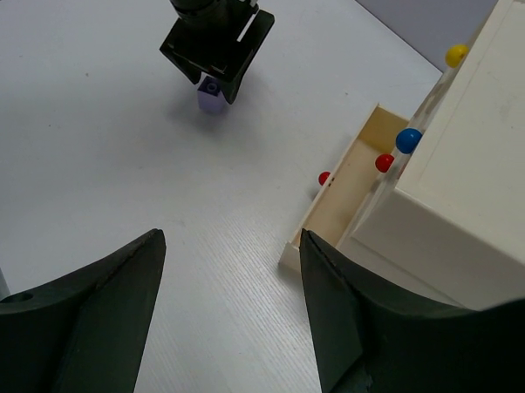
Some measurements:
To reach the blue knob starting at the small purple lego at (212, 101), which would be the wrong way to move in the image, left or right? left
Gust hitting the blue knob on its centre-facing side: would it move left or right in the photo? right
